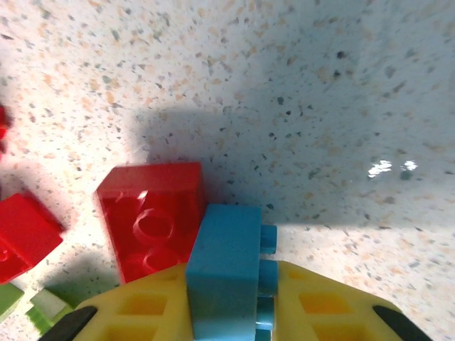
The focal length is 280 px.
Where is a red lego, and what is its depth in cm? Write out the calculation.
Pixel: (30, 229)
Endpoints: (30, 193), (30, 268)
Apparent size = 268 - 193 = 75 px
Physical size: about 3.7 cm
Depth = focal length * physical size / apparent size = 280 * 3.7 / 75 = 13.8 cm
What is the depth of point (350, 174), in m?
0.094
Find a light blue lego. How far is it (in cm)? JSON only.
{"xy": [226, 275], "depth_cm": 6.9}
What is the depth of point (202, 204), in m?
0.098
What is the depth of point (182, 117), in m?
0.099
